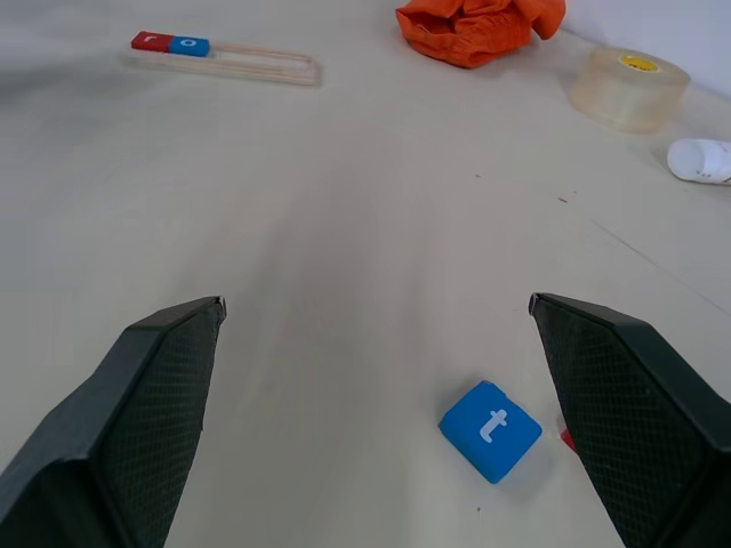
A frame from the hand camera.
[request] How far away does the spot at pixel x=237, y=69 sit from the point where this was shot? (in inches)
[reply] 17 in
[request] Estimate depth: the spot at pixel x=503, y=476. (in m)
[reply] 0.17 m
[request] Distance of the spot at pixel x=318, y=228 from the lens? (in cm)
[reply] 28 cm
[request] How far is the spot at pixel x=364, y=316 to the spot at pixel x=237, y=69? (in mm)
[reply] 310 mm
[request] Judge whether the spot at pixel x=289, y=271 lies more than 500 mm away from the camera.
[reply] no
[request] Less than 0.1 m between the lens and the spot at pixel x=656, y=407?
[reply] yes
